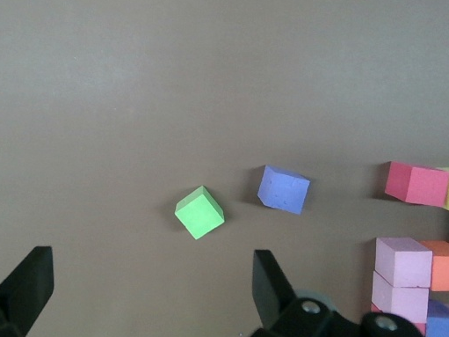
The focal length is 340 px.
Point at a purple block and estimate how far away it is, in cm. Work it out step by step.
Location: (403, 261)
Edges: (403, 238), (403, 287)
Apparent size = 287 − 238 = 49 px
Actual size ≈ 8.5 cm
Distance from the camera = focal length × actual size / apparent size = 340 × 8.5 / 49 = 59.0 cm
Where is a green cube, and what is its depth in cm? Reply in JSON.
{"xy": [199, 211], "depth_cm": 56.9}
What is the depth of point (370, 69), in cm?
58.9
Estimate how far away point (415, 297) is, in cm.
56.3
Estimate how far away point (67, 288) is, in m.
0.661
